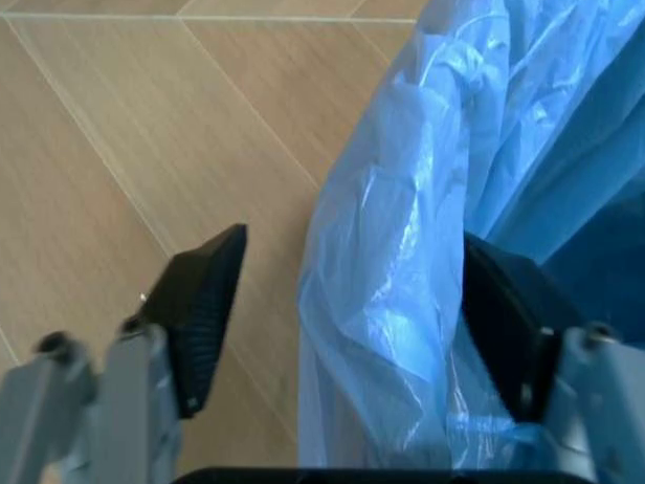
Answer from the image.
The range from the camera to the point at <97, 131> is 34.6 centimetres.
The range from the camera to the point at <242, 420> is 29.0 centimetres.
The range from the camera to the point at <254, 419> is 29.0 centimetres.
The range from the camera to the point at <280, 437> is 28.7 centimetres.
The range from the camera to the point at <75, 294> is 30.5 centimetres.
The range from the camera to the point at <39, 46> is 36.6 centimetres.
